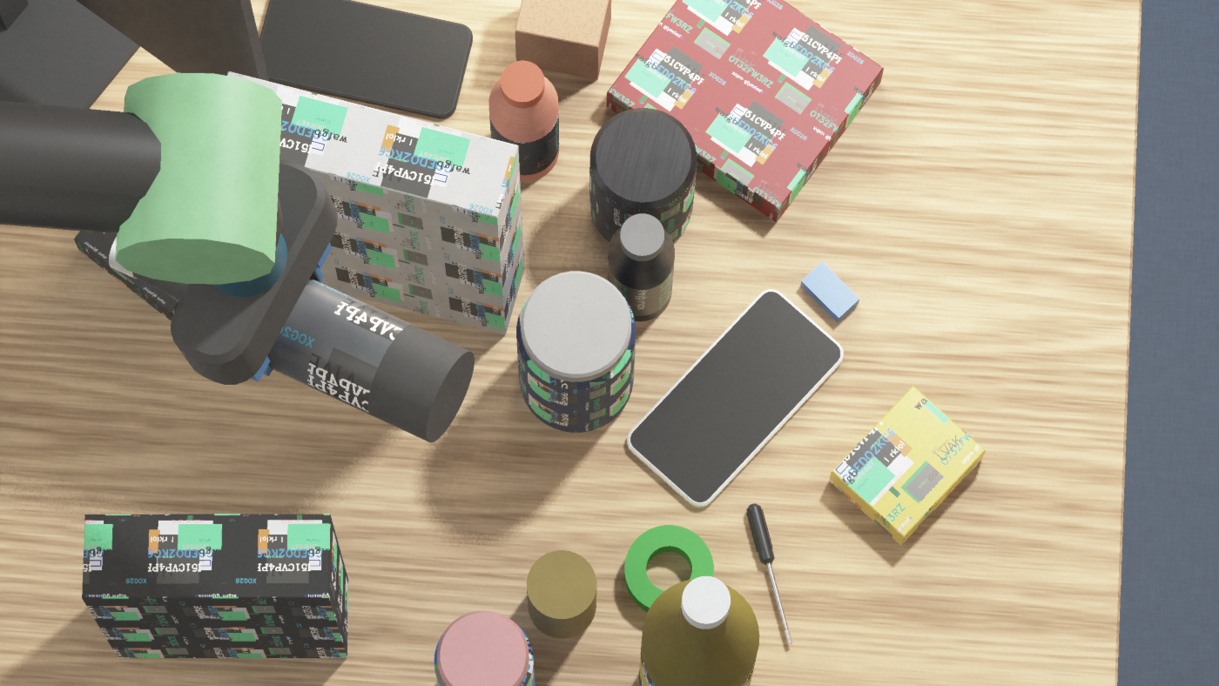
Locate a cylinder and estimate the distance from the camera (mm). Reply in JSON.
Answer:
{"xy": [562, 594], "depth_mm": 2629}

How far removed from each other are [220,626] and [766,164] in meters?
0.52

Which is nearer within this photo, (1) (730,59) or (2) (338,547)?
(2) (338,547)

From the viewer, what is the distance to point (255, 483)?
8.915 ft

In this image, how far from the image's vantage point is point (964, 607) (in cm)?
269.7

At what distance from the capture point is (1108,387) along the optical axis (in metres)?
2.74

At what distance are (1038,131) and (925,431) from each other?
0.25m

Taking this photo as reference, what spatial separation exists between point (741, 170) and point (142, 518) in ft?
1.71

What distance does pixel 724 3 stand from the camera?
278.2cm

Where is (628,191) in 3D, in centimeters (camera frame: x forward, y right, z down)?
(266.1, 1.3, -10.4)

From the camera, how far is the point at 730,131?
9.040 ft

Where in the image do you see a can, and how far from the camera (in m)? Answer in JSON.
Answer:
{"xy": [642, 171], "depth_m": 2.665}

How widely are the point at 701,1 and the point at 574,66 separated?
103mm

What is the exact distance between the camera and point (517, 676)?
2.54 metres

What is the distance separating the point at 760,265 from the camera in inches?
108.77

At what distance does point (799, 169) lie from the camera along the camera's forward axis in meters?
2.75

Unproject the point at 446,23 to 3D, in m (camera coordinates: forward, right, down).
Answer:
(2.802, -0.118, -0.231)
